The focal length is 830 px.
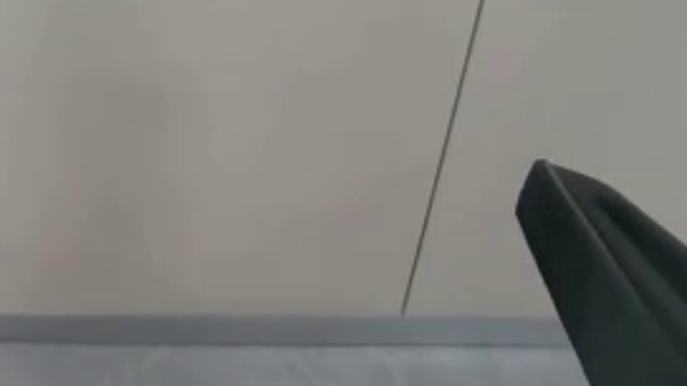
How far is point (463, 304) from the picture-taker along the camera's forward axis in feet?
2.72

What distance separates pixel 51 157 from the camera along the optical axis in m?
0.63

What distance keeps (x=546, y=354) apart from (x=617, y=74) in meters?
0.39

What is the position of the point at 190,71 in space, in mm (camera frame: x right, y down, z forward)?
(-113, -89, 605)

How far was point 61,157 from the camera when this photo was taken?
0.63m

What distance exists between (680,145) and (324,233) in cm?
28.7

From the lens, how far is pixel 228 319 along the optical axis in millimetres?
875

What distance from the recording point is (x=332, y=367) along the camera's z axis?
2.955ft

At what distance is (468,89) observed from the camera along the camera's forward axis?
26.09 inches

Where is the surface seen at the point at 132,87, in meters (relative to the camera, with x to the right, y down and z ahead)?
(-0.156, -0.079, 0.603)

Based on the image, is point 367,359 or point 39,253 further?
point 367,359

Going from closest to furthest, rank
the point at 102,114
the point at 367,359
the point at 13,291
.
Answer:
1. the point at 102,114
2. the point at 13,291
3. the point at 367,359

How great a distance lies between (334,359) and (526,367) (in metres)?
0.20

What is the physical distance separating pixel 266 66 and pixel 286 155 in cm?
8.5

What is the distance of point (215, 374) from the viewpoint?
86.7 cm

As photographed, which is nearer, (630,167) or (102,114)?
(102,114)

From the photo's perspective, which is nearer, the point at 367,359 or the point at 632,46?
the point at 632,46

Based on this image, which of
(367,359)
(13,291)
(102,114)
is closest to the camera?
(102,114)

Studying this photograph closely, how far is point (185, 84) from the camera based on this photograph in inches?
24.04

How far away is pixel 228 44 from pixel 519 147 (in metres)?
0.26

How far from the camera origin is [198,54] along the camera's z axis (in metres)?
0.60

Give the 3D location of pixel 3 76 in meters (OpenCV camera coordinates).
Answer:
(-0.246, -0.086, 0.577)

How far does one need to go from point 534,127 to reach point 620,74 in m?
0.07
